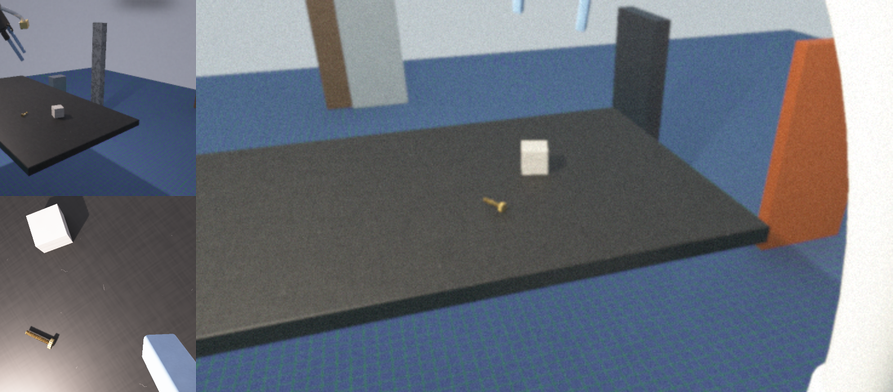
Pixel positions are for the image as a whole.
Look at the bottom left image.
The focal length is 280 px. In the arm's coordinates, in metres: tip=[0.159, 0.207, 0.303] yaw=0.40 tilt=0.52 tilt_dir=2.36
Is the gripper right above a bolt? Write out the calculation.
Bolt: pixel (41, 339)
Spot straight below the gripper: (98, 320)
Offset right in the image ~ -0.077 m
Offset up in the image ~ -0.024 m
Image right, in the arm's axes = (cos(yaw), sin(yaw)) = (cos(0.40), sin(0.40)) = (0.921, 0.389)
Image up, in the arm's axes = (-sin(yaw), cos(yaw)) = (-0.389, 0.921)
Move = offset right * image right + offset up * image up = -0.077 * (0.921, 0.389) + (-0.024) * (-0.389, 0.921) = (-0.062, -0.052) m
Goal = tip + move = (0.159, 0.207) + (-0.062, -0.052) = (0.097, 0.155) m
Distance to move = sqrt((-0.062)**2 + (-0.052)**2) = 0.081 m
Lined up (within 0.02 m)? 0.081 >= 0.02, so no
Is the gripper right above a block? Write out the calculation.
Block: pixel (49, 229)
Spot straight below the gripper: (98, 320)
Offset right in the image ~ -0.053 m
Offset up in the image ~ 0.120 m
Image right, in the arm's axes = (cos(yaw), sin(yaw)) = (cos(0.40), sin(0.40)) = (0.921, 0.389)
Image up, in the arm's axes = (-sin(yaw), cos(yaw)) = (-0.389, 0.921)
Move = offset right * image right + offset up * image up = -0.053 * (0.921, 0.389) + 0.120 * (-0.389, 0.921) = (-0.095, 0.090) m
Goal = tip + move = (0.159, 0.207) + (-0.095, 0.090) = (0.064, 0.297) m
Distance to move = sqrt((-0.095)**2 + 0.090**2) = 0.131 m
Lined up (within 0.02 m)? 0.131 >= 0.02, so no
